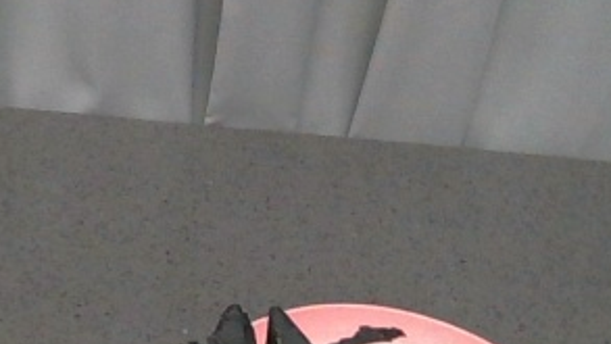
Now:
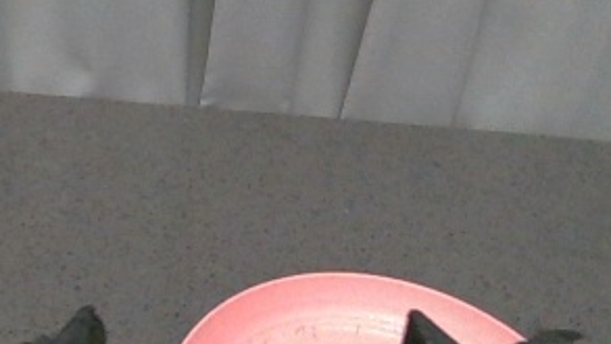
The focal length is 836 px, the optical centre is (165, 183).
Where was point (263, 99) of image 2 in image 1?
[270, 116]
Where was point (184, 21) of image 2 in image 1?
[189, 37]
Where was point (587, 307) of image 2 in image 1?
[603, 339]
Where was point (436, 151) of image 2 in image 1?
[447, 172]
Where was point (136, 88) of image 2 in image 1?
[140, 104]
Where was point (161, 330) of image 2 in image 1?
out of view
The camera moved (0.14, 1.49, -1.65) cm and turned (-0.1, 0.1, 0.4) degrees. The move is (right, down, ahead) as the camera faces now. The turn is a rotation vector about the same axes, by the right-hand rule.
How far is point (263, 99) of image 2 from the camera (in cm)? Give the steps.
Same point in image 1: (270, 116)
Lens distortion: small
Without the rotation = (270, 116) rotated by (0.1, -0.1, -0.4) degrees = (268, 114)
Shift in y = 114 - 99 = 15 px
Pixels from centre = 114 - 183 = -69 px
Depth = (focal length * move down - pixels from centre * move ahead) / shift = (836 * 1.49 - (-69) * (-1.65)) / 15 = (1245.64 - 113.85) / 15 = 1131.79 / 15 = 75.5 cm
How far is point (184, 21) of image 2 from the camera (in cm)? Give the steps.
Same point in image 1: (189, 37)
Lens distortion: small
Without the rotation = (189, 37) rotated by (0.1, -0.1, -0.4) degrees = (187, 35)
Shift in y = 35 - 21 = 14 px
Pixels from centre = 35 - 183 = -148 px
Depth = (focal length * move down - pixels from centre * move ahead) / shift = (836 * 1.49 - (-148) * (-1.65)) / 14 = (1245.64 - 244.2) / 14 = 1001.44 / 14 = 71.5 cm
